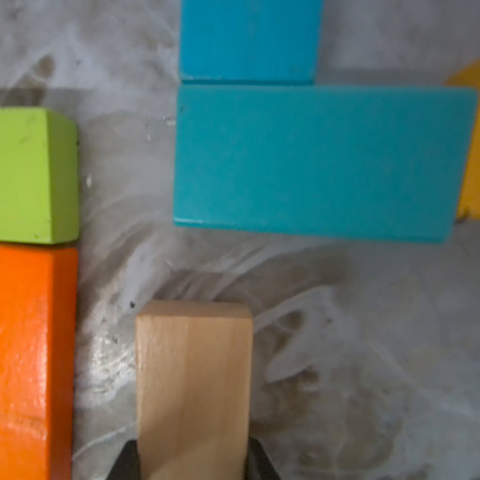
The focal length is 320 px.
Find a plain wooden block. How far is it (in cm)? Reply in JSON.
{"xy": [194, 339], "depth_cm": 7.8}
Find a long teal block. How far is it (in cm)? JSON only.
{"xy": [345, 162], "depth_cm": 6.7}
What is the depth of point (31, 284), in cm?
8.2
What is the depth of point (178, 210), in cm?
7.3
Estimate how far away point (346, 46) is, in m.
0.076
